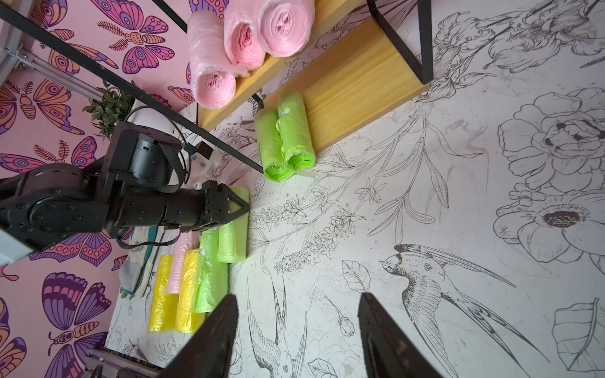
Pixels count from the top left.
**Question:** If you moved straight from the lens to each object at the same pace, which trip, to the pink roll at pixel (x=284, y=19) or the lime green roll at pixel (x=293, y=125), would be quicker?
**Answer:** the pink roll

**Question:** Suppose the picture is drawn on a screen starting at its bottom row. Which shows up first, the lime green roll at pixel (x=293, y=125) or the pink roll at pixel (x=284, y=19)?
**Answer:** the lime green roll

